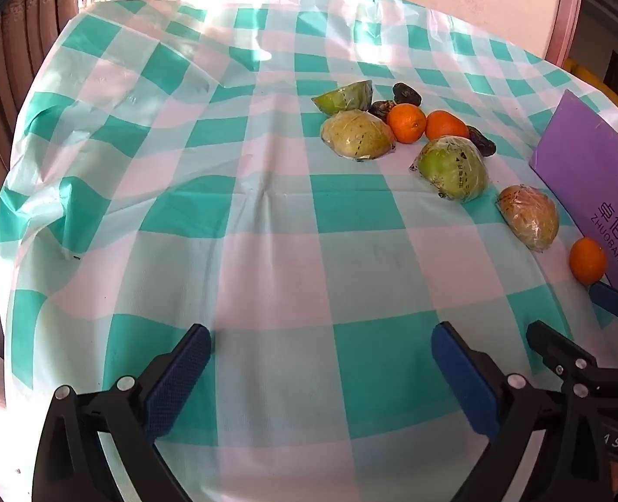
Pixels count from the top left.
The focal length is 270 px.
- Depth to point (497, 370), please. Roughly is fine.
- 65 mm
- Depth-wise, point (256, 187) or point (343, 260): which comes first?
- point (343, 260)
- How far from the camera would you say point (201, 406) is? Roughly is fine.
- 98 mm
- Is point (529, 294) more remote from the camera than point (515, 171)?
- no
